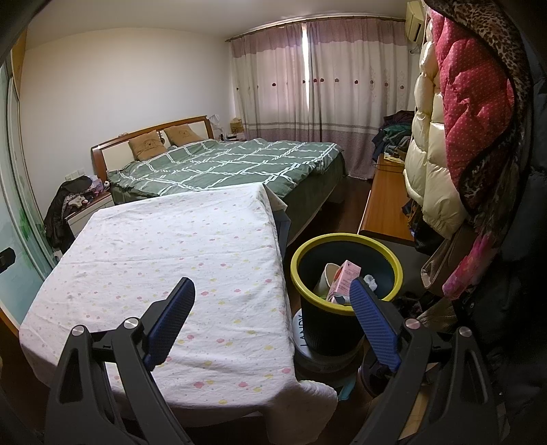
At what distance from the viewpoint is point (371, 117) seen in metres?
2.39

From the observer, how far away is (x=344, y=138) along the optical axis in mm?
2722

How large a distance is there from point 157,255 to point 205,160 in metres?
1.79

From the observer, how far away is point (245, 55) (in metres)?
2.75

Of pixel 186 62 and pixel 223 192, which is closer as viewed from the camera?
pixel 223 192

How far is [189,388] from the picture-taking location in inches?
6.56

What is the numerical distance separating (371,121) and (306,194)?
196.5cm

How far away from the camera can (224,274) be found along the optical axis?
33.1cm

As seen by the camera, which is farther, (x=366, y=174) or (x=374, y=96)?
(x=366, y=174)

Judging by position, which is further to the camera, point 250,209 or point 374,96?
point 374,96

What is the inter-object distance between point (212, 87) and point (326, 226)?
295.1 cm

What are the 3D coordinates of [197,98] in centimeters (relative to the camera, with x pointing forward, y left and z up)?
(274.2, 118.0, 199.1)

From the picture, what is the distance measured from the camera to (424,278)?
38.1cm

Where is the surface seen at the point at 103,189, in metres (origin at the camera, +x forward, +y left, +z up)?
(1.726, 1.842, 0.378)

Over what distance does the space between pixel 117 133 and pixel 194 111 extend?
51.48 inches

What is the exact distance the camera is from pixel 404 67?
180.9 centimetres

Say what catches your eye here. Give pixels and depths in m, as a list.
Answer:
- wooden cabinet (386, 202): 0.914 m
- cloth-covered table (164, 246): 0.411 m
- white cup (327, 275): 0.444 m
- pink carton (344, 279): 0.386 m

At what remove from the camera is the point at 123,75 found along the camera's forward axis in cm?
162.9
